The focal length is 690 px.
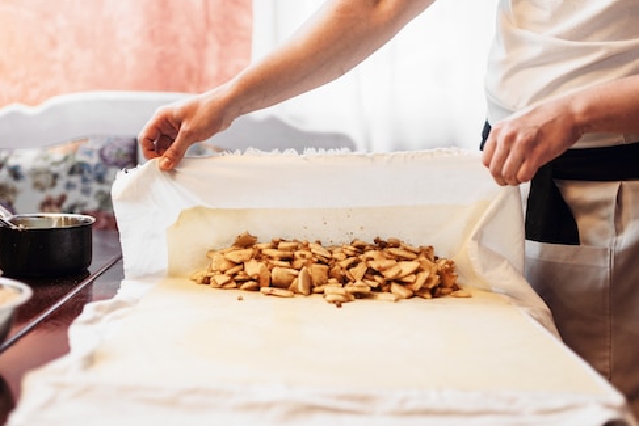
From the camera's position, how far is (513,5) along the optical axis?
1.33m

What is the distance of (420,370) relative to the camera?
2.43 ft

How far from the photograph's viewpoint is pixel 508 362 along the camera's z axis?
2.53 ft

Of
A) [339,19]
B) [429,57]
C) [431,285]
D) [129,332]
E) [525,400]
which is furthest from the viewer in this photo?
[429,57]

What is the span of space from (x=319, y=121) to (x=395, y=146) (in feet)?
1.14

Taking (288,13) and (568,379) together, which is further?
(288,13)

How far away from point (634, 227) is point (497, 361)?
59cm

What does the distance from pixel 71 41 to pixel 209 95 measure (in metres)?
1.91

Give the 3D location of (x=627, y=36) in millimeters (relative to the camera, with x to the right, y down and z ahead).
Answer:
(543, -312, 1201)

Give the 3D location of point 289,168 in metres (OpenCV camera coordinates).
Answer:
(-0.05, -0.08, 1.24)

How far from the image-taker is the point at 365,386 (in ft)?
2.28

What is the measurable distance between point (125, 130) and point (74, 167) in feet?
1.06

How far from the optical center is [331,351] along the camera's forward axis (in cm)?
80

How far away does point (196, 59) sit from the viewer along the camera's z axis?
296 cm

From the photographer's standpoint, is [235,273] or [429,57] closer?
[235,273]

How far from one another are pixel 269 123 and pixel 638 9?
1980 mm

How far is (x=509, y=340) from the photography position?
0.85 m

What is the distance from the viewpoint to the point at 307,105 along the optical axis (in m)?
2.97

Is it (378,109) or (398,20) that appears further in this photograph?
(378,109)

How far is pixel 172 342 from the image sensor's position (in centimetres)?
82

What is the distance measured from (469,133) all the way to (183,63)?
1264 millimetres

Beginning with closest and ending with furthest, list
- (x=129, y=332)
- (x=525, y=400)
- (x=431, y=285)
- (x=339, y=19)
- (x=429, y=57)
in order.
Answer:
(x=525, y=400) → (x=129, y=332) → (x=431, y=285) → (x=339, y=19) → (x=429, y=57)

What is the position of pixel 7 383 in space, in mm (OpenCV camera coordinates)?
(-328, 179, 725)
